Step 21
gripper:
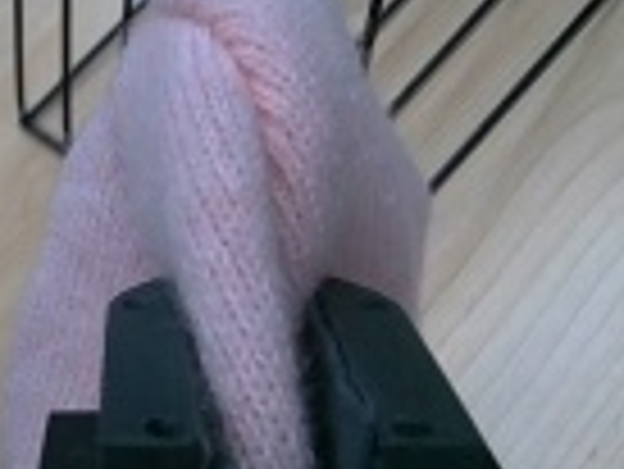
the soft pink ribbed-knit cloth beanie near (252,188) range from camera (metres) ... 0.10
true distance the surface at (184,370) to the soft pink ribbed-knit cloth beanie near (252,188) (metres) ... 0.02
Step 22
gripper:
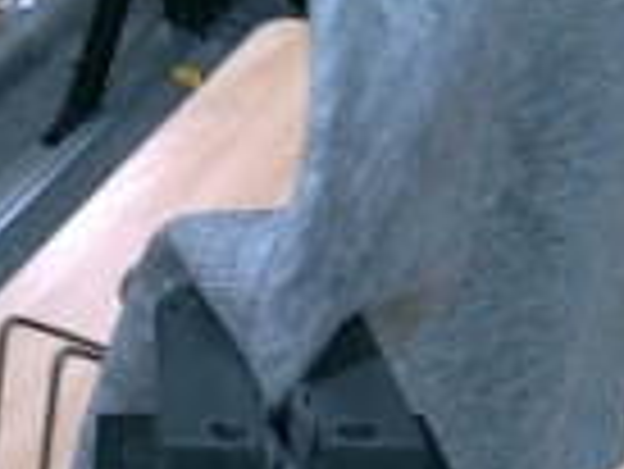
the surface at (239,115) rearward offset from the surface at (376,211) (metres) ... 0.57
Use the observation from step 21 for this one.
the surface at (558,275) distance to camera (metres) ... 0.33
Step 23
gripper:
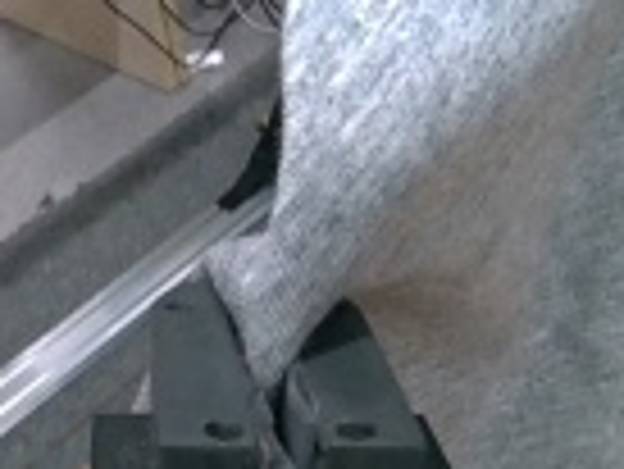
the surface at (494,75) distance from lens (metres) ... 0.13
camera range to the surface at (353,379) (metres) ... 0.09
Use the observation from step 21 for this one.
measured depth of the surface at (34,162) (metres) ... 0.39
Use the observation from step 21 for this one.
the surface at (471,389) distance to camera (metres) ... 0.32
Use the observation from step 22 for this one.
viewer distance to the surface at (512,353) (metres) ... 0.18
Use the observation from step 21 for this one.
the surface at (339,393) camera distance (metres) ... 0.09
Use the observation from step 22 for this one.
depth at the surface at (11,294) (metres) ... 0.57
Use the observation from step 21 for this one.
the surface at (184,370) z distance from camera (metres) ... 0.09
